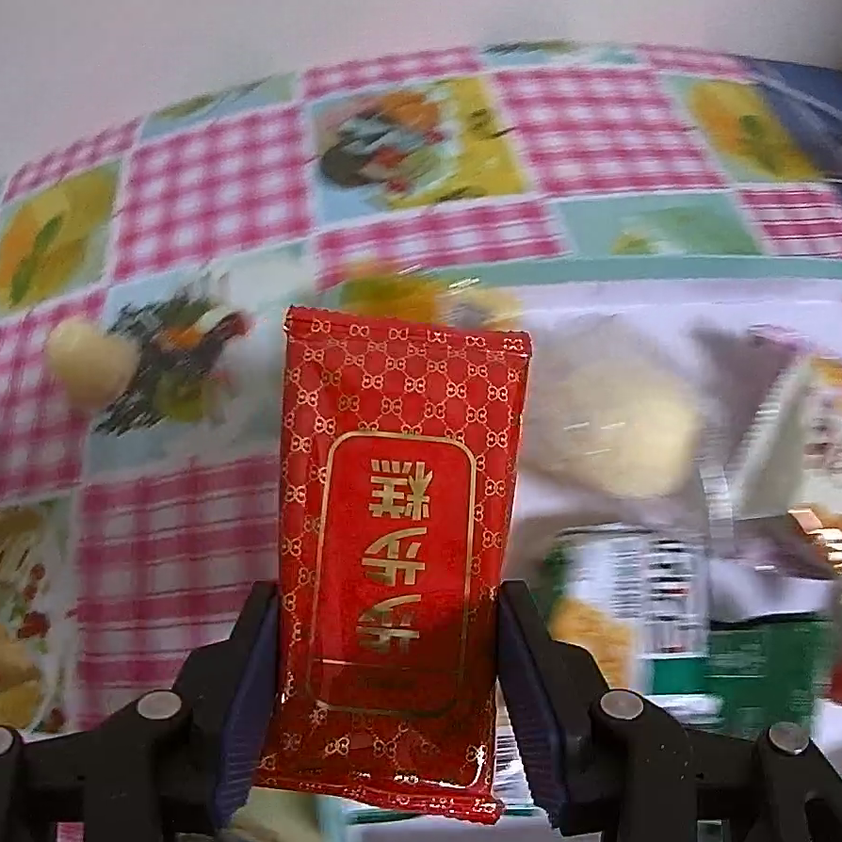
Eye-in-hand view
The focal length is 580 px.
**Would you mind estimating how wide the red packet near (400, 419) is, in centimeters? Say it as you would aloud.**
Four centimetres

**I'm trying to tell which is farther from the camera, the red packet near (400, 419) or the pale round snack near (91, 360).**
The pale round snack

